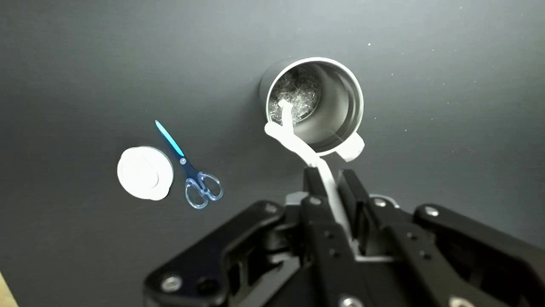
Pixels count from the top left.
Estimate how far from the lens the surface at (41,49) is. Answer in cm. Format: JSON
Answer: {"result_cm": 45.6}
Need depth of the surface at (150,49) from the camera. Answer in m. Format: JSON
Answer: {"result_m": 0.463}
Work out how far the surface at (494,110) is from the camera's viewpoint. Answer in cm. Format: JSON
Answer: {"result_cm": 51.3}
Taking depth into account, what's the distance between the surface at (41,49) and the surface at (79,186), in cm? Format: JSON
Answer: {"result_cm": 21.5}
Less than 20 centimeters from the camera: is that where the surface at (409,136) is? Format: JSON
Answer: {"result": false}
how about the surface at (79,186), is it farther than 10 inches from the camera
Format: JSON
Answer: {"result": true}
